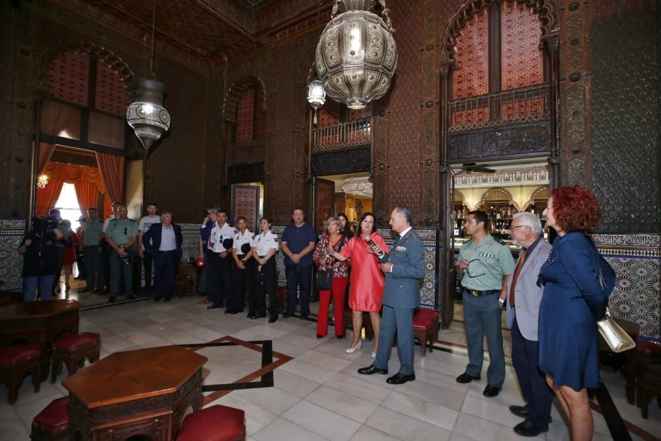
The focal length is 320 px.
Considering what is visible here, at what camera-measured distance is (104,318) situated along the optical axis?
5.25 m

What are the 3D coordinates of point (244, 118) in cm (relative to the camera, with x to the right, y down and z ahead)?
(-234, -279, 863)

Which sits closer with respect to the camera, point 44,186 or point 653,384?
point 653,384

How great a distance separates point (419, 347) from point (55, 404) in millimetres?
3830

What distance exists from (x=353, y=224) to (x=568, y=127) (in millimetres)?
7533

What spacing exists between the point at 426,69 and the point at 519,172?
5273mm

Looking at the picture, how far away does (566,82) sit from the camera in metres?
4.59

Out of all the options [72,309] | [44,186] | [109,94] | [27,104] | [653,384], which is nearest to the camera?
[653,384]

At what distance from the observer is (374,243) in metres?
3.24

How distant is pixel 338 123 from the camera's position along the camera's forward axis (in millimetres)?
6812

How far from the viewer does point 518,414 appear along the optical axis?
104 inches

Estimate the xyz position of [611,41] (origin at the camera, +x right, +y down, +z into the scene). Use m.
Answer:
(3.91, -2.48, 4.38)

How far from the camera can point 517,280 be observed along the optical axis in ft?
8.24

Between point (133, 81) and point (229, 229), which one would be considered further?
point (133, 81)

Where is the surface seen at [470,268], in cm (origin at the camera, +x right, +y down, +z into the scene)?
(138, 48, 311)

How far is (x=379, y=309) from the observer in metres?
3.68

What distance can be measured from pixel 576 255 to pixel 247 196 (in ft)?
25.4

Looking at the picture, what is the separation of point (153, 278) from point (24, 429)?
18.4 feet

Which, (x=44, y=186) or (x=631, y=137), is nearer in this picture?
(x=631, y=137)

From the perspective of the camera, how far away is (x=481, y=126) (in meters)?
5.20

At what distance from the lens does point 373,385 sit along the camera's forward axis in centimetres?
313

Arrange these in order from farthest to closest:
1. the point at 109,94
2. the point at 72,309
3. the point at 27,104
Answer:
the point at 109,94
the point at 27,104
the point at 72,309

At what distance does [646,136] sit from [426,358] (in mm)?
4077
